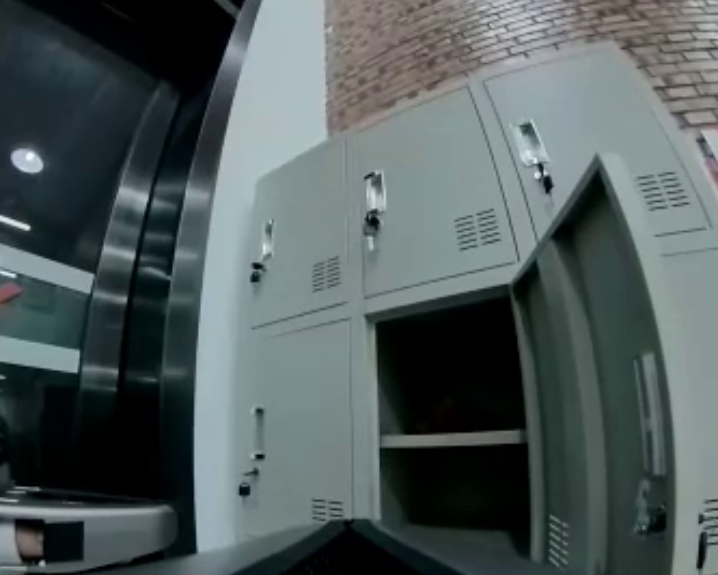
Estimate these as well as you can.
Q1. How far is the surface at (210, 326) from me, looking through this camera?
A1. 68.6 cm

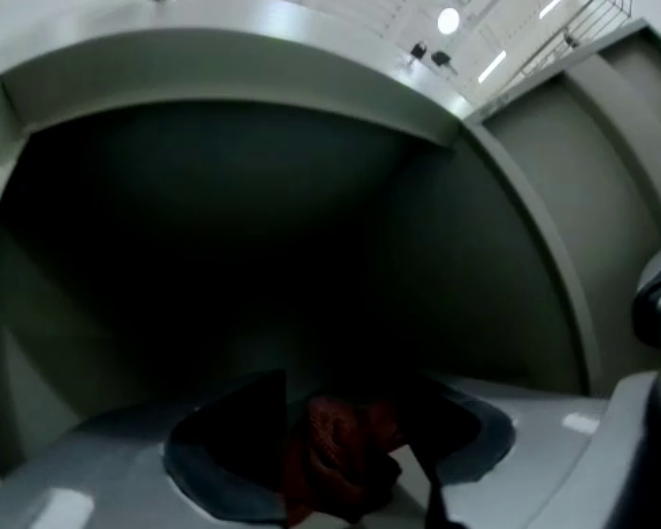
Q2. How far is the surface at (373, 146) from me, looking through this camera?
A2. 12.4 cm

